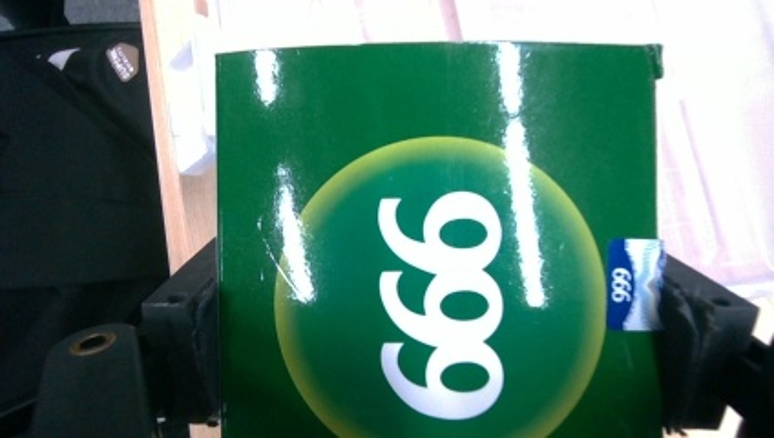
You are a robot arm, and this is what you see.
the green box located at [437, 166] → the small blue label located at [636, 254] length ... 4 cm
